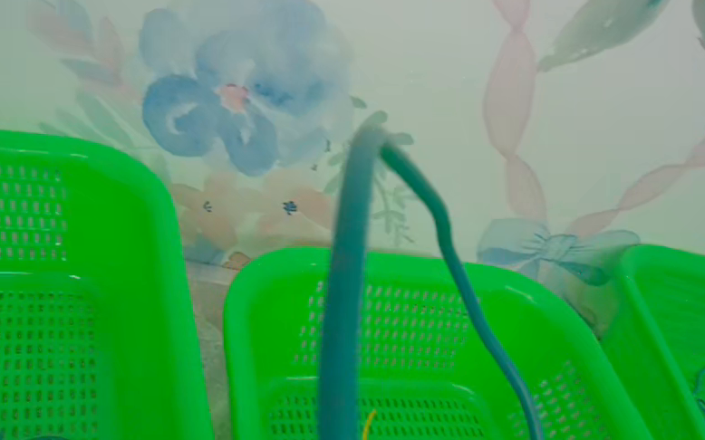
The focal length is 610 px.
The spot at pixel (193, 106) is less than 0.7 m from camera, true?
Yes
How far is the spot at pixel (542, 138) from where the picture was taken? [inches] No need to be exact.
Somewhere near 19 in.
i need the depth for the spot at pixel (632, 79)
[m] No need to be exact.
About 0.46 m.
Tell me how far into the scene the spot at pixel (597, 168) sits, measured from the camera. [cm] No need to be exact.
Somewhere near 51 cm.
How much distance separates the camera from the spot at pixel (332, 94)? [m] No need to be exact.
Maybe 0.45 m.
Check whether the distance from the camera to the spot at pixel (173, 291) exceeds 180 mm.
Yes
